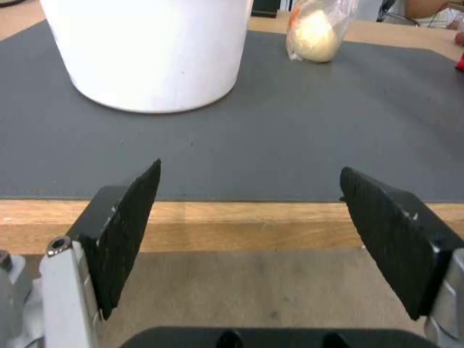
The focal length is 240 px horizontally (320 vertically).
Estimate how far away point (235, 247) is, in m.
0.161
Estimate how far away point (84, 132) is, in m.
0.193
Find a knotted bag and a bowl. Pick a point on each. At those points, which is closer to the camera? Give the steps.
Knotted bag: at (313, 36), depth ≈ 35.8 cm
Bowl: at (145, 49), depth ≈ 18.2 cm
Depths: 18.2 < 35.8
Closer: bowl
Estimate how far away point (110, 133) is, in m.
0.196
